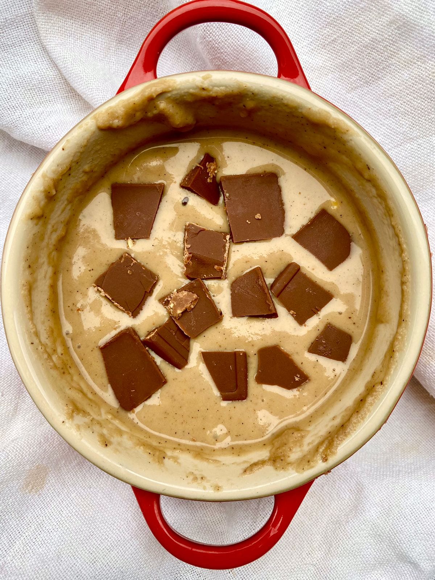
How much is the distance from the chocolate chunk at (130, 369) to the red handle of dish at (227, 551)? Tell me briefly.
Around 0.053 metres, point to point.
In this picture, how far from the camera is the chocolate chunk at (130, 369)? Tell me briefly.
Somewhere near 0.175 metres.
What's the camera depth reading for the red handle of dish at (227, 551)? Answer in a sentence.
It's 0.158 metres away.
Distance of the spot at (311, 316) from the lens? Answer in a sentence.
The camera is 0.176 metres from the spot at (311, 316).
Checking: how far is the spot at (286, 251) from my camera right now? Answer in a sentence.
The camera is 0.175 metres from the spot at (286, 251).
